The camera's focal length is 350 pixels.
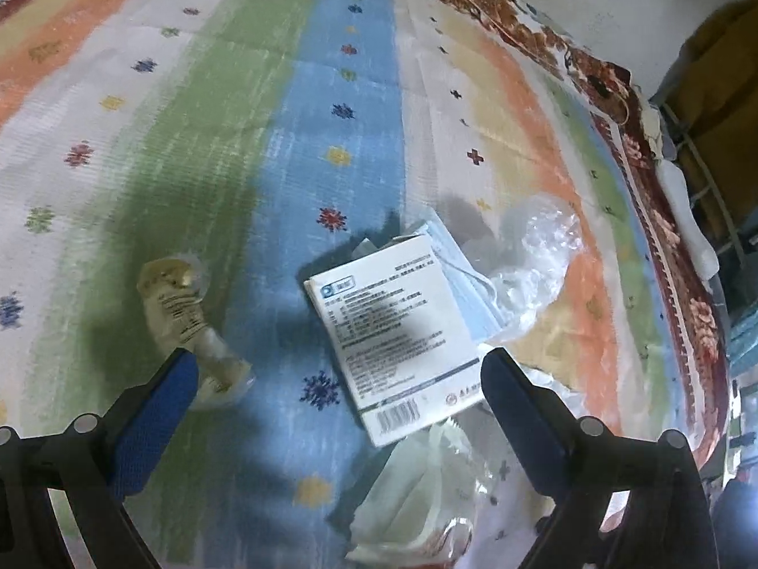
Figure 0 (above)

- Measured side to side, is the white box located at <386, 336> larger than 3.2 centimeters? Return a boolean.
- true
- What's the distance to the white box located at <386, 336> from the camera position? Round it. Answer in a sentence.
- The picture puts the white box located at <386, 336> at a depth of 18 centimeters.
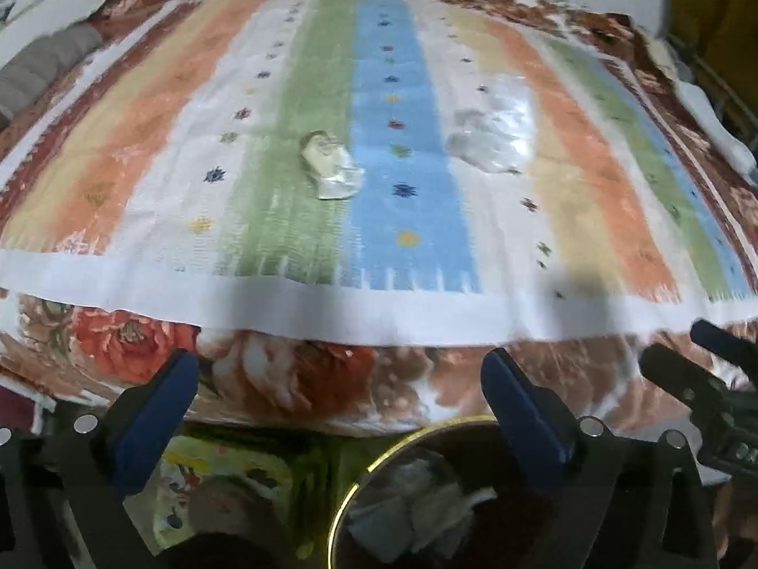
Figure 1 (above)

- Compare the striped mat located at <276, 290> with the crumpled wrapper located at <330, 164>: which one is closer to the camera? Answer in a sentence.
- Of the striped mat located at <276, 290> and the crumpled wrapper located at <330, 164>, nearest the camera position is the striped mat.
